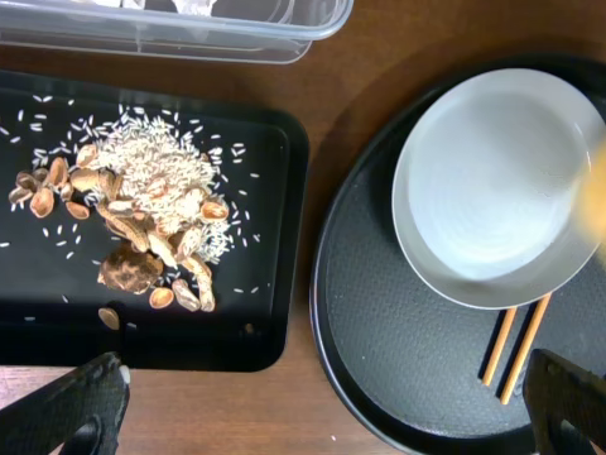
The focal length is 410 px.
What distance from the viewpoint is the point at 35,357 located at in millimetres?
291

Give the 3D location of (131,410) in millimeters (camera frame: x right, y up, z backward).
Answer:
(-140, -150, -344)

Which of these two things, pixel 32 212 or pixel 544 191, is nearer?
pixel 32 212

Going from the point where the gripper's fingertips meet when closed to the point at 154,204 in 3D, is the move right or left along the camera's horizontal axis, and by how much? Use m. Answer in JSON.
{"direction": "left", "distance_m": 0.109}

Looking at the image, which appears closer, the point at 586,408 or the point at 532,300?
the point at 586,408

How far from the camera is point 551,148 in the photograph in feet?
1.065

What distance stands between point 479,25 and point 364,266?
20.8 centimetres

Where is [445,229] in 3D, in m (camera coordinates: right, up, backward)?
(0.118, -0.002, -0.333)

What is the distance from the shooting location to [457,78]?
0.297m

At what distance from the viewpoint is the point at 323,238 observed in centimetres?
30.8

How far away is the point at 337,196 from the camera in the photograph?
30.2 cm

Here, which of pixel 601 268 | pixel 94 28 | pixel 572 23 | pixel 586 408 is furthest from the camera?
pixel 601 268

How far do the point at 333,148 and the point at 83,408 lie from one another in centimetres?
26.1

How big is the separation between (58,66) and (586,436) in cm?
33.6

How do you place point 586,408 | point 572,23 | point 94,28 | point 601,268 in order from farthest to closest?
point 601,268, point 572,23, point 94,28, point 586,408

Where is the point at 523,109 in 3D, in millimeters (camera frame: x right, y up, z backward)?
(175, 94, -313)

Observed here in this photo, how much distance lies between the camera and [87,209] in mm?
300

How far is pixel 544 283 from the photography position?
330mm

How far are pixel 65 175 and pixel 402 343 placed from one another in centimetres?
29.5

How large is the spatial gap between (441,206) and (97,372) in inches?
11.43

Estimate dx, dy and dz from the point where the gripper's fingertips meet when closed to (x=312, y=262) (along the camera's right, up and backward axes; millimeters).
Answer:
(3, 6, -236)

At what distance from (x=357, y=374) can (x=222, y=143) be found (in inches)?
8.92

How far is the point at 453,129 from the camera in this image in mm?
314

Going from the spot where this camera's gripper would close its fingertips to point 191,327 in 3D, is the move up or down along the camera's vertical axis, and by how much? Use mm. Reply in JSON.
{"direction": "down", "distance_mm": 46}

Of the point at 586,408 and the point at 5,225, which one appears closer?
the point at 586,408

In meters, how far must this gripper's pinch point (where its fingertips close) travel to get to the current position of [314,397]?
0.290

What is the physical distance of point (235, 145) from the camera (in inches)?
11.95
